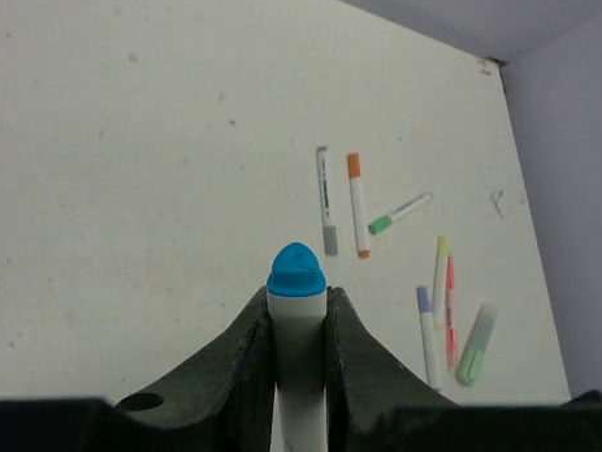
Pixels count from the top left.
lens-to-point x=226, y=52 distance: 53.3 cm.
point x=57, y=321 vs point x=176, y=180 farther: Point x=176, y=180.
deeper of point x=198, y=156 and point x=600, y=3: Point x=600, y=3.
